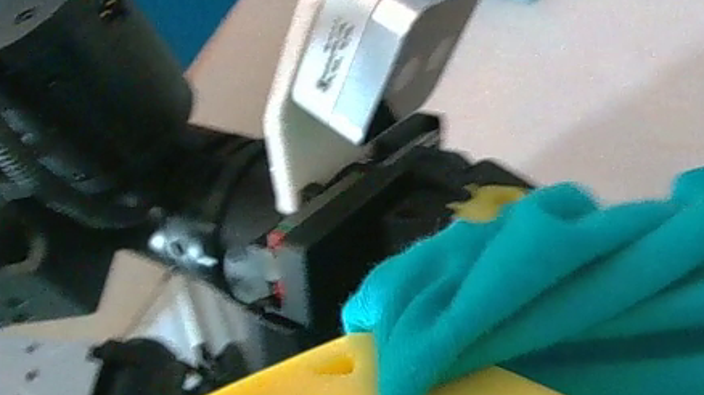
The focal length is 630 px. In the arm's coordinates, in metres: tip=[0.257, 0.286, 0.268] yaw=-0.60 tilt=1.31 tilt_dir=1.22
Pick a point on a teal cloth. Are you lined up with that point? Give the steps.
Teal cloth: pixel (516, 268)
Where the gripper would land if it went straight down: below the image
Offset right in the image ≈ 0.026 m
Offset up in the image ≈ 0.004 m
Image right, in the arm's axes = (cos(yaw), sin(yaw)) = (cos(-0.60), sin(-0.60)) = (0.825, -0.565)
Image up, in the arm's axes = (-sin(yaw), cos(yaw)) = (0.565, 0.825)
Move = offset right × image right + offset up × image up = 0.026 × (0.825, -0.565) + 0.004 × (0.565, 0.825) = (0.024, -0.011) m
Goal = tip + move = (0.257, 0.286) + (0.024, -0.011) = (0.281, 0.275) m
Distance to move = √(0.024² + (-0.011)²) = 0.026 m
Lined up (within 0.02 m)? 0.026 ≥ 0.02, so no
